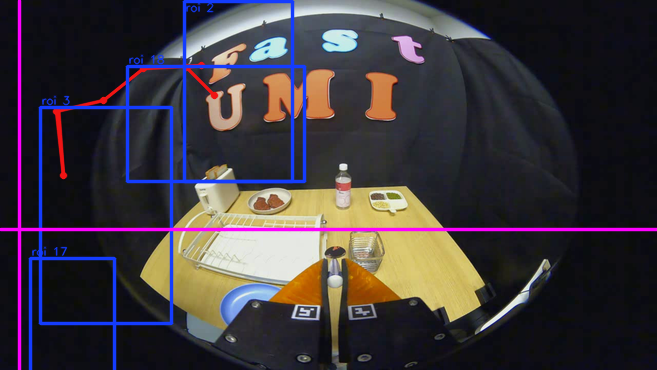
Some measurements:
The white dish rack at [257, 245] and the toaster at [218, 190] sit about 30 centimeters from each other.
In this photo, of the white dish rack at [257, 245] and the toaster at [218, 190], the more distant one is the toaster.
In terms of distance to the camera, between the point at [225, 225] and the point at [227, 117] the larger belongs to the point at [227, 117].
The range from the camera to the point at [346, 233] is 49 centimeters.
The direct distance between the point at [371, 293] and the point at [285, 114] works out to 80 centimeters.
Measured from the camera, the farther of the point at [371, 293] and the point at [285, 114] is the point at [285, 114].
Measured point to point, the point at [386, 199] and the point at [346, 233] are 24 centimeters apart.
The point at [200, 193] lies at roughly 49 centimeters from the camera.
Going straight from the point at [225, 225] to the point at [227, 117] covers 61 centimeters.
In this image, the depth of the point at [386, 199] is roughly 63 centimeters.
